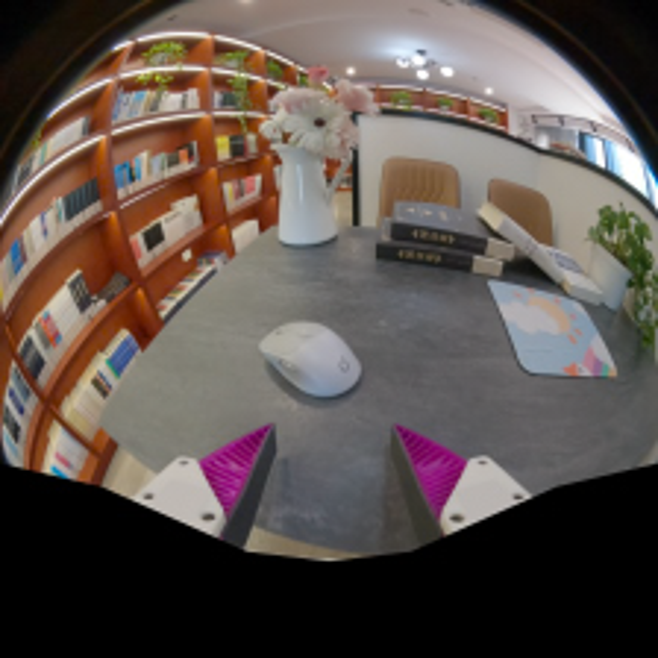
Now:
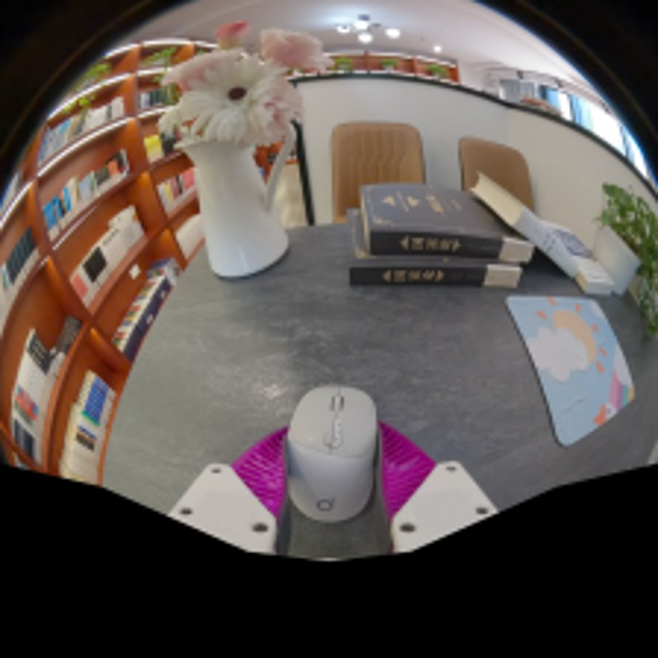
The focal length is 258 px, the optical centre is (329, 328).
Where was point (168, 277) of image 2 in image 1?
[217, 267]
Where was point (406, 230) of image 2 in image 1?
[416, 224]
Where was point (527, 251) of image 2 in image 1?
[509, 250]
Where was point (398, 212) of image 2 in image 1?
[415, 217]
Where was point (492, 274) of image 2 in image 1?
[477, 263]
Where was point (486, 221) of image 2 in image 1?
[478, 229]
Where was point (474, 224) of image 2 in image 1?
[468, 229]
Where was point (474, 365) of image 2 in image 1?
[452, 307]
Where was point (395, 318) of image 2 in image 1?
[401, 277]
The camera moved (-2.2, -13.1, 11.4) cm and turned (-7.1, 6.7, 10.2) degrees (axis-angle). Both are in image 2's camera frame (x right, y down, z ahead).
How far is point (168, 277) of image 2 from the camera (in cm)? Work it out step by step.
Same point in image 1: (217, 267)
Lens distortion: too large to triangulate
Depth by eye ≈ 145.3 cm
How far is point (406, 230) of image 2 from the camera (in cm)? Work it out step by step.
Same point in image 1: (416, 224)
Lens distortion: too large to triangulate
Depth by eye ≈ 26.6 cm
